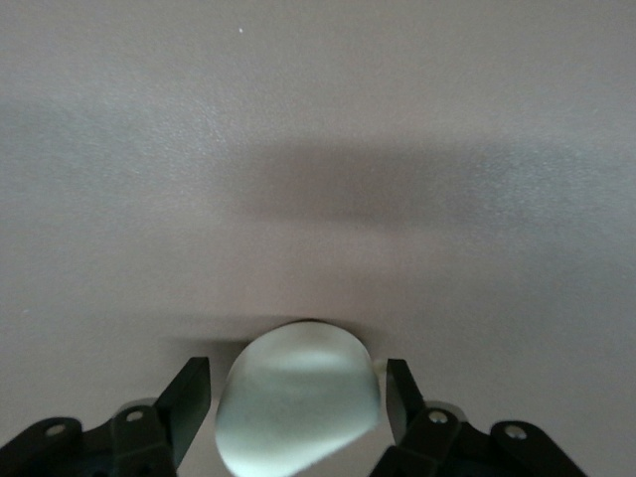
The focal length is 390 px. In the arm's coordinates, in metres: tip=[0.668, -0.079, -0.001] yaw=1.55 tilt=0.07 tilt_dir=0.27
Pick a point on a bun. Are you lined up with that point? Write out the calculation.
Bun: at (299, 400)
Where the gripper would land: (296, 388)
Gap right in the picture ≈ 0.003 m
Gap up in the picture ≈ 0.013 m, after correcting for the viewing angle (in raw pixels, the point is below the landing spot)
Picture right, in the arm's axes = (cos(yaw), sin(yaw)) = (cos(1.55), sin(1.55)) = (0.021, 1.000)
Picture up, in the arm's axes = (-sin(yaw), cos(yaw)) = (-1.000, 0.021)
Move = gap right × picture right + gap up × picture up = 0.003 × (0.021, 1.000) + 0.013 × (-1.000, 0.021) = (-0.013, 0.003) m
Target = tip + move = (0.668, -0.079) + (-0.013, 0.003) = (0.655, -0.076) m
Length of the move = √((-0.013)² + 0.003²) = 0.013 m
Lined up (within 0.02 m)? 0.013 < 0.02, so yes
